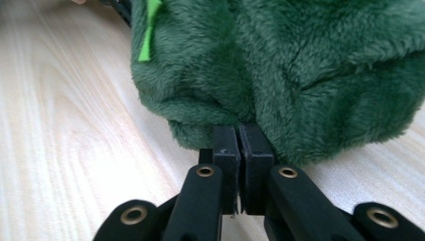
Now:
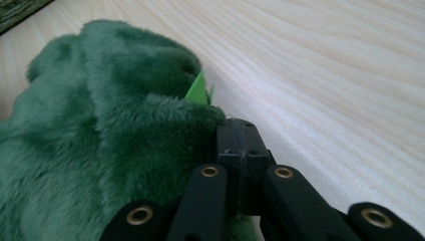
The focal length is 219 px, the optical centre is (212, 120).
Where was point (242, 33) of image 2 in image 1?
out of view
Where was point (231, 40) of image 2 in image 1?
out of view
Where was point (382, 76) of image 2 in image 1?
out of view
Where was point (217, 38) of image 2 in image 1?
out of view
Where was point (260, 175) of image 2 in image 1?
on the gripper
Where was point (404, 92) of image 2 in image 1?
out of view
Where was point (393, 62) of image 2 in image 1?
out of view
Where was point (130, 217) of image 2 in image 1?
on the gripper
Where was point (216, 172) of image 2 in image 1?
on the gripper
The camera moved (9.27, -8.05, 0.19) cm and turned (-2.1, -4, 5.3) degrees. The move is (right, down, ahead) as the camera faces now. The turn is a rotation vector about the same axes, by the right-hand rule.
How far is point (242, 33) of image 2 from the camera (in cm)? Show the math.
Match in image 1: out of view, so can't triangulate
Depth by eye ≈ 17.1 cm
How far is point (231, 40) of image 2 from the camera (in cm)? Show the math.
Match in image 1: out of view, so can't triangulate
Depth by eye ≈ 17.1 cm
